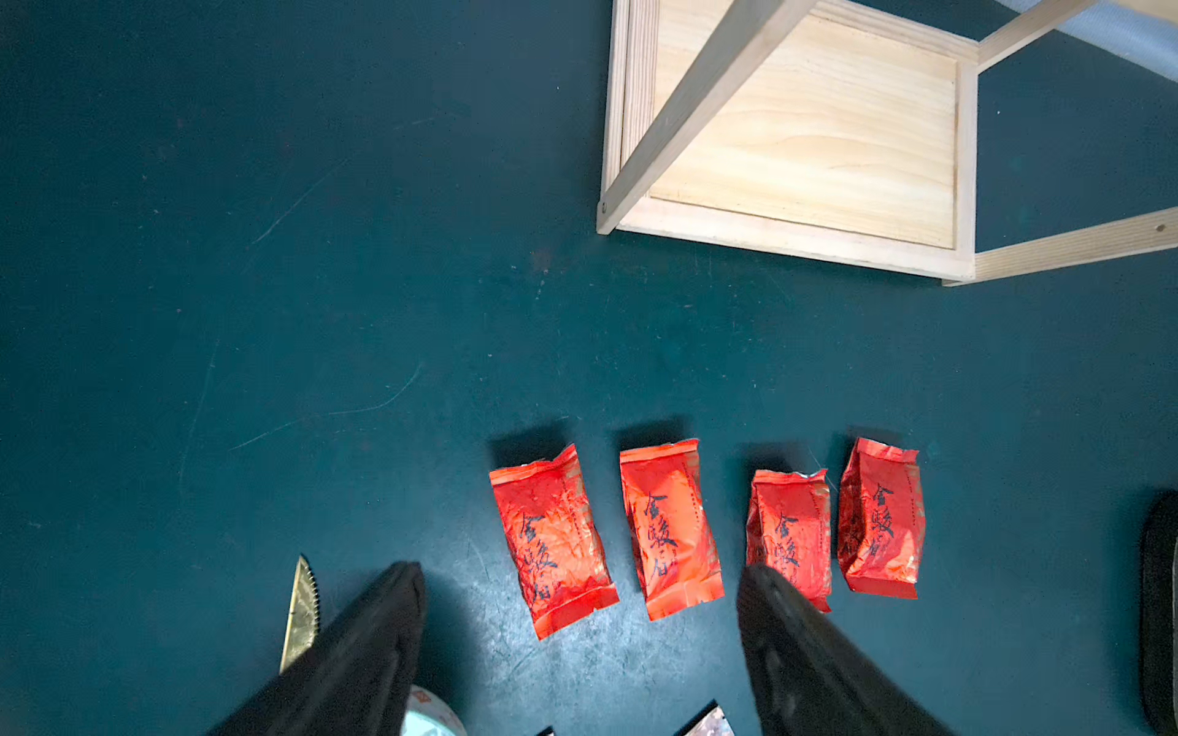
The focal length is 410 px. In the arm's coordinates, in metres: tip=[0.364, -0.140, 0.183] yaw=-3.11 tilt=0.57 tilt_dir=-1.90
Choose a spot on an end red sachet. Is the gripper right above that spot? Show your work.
End red sachet: pixel (881, 502)
Where the gripper would land: (526, 463)
Offset right in the picture ≈ 0.252 m
Offset up in the picture ≈ -0.036 m
Picture right, in the arm's axes = (cos(yaw), sin(yaw)) = (cos(-3.11), sin(-3.11)) = (-1.000, -0.032)
Picture up, in the arm's axes = (-sin(yaw), cos(yaw)) = (0.032, -1.000)
Move = offset right · picture right + offset up · picture up = 0.252 · (-1.000, -0.032) + (-0.036) · (0.032, -1.000) = (-0.253, 0.028) m
Target = tip + move = (0.364, -0.140) + (-0.253, 0.028) = (0.111, -0.112) m
Distance to move = √((-0.253)² + 0.028²) = 0.255 m
Lined up (within 0.02 m)? 0.255 ≥ 0.02, so no
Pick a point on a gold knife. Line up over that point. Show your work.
Gold knife: pixel (304, 596)
Where the gripper would land: (526, 463)
Offset right in the picture ≈ -0.123 m
Offset up in the picture ≈ -0.069 m
Picture right, in the arm's axes = (cos(yaw), sin(yaw)) = (cos(-3.11), sin(-3.11)) = (-1.000, -0.032)
Picture up, in the arm's axes = (-sin(yaw), cos(yaw)) = (0.032, -1.000)
Move = offset right · picture right + offset up · picture up = -0.123 · (-1.000, -0.032) + (-0.069) · (0.032, -1.000) = (0.121, 0.073) m
Target = tip + move = (0.364, -0.140) + (0.121, 0.073) = (0.485, -0.067) m
Distance to move = √(0.121² + 0.073²) = 0.141 m
Lined up before moving (within 0.02 m)? 0.141 ≥ 0.02, so no
